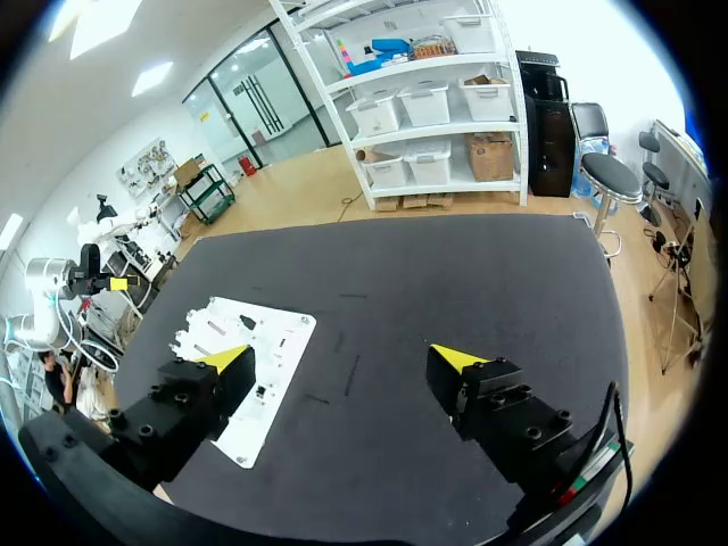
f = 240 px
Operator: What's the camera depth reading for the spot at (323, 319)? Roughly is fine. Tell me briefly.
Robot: It's roughly 358 millimeters from the lens.
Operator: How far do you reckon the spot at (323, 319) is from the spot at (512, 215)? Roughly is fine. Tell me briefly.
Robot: Around 365 millimeters, point to point.
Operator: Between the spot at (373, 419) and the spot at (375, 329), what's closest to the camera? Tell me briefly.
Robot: The spot at (373, 419), it seems.
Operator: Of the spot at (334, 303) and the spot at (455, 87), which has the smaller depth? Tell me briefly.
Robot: That's the spot at (334, 303).
